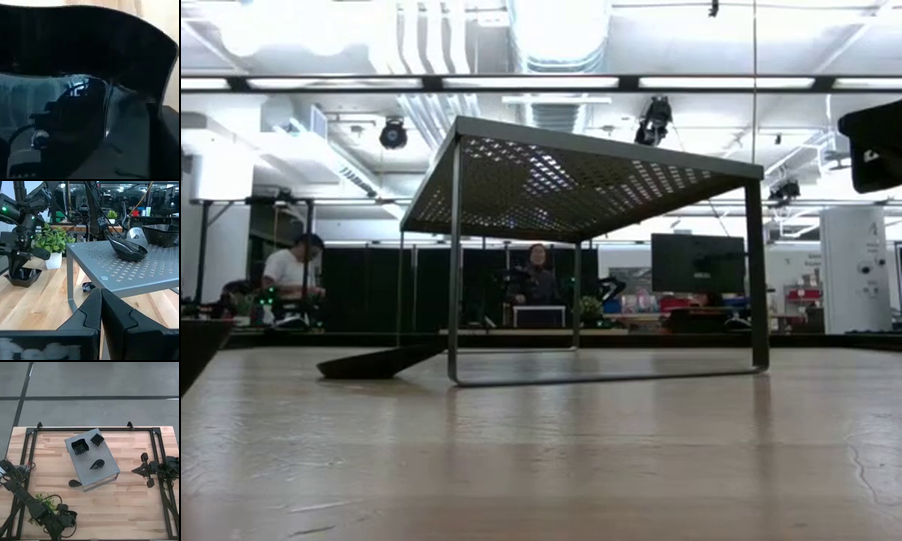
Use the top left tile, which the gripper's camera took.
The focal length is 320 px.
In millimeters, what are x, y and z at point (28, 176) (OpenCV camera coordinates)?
(-26, 38, 146)

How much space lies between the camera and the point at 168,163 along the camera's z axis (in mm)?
85

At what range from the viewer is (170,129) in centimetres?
8.3

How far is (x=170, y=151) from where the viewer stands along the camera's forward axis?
0.269 feet

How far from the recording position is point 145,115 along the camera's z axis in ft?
0.32

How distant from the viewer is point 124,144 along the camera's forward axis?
0.07 m

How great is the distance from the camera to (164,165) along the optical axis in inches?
3.49

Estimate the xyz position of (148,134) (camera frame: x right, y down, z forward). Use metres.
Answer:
(0.016, 0.012, 0.083)

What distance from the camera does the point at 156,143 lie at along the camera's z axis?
0.10 metres

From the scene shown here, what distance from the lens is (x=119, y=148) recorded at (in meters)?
0.07

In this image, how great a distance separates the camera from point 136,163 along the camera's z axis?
67 mm
